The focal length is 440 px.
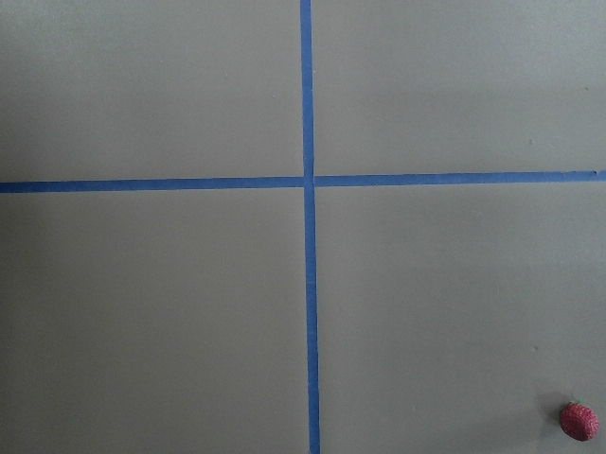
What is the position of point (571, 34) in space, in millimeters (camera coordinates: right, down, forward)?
(248, -181, 405)

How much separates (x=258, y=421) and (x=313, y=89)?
0.310 meters

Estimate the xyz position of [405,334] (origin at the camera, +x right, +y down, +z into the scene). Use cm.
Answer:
(9.4, 9.7, 40.6)

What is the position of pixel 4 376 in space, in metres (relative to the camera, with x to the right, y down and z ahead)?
(-0.276, 0.136, 0.404)

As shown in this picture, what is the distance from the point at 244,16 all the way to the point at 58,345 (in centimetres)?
34.8

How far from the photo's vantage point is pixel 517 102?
0.405 meters

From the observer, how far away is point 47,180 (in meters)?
0.405

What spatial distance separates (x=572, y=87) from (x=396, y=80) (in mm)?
163

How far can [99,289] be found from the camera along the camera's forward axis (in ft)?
1.328

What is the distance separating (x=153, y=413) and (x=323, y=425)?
15.6 cm

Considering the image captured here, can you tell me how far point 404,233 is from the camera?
40.6 centimetres

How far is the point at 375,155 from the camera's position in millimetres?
406

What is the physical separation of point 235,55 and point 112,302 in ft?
0.833

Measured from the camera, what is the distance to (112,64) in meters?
0.405

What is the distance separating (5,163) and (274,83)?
0.848ft

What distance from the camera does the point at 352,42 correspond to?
40.5 centimetres

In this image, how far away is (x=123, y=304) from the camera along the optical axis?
1.328 ft

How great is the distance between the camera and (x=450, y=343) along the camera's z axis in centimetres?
40.6
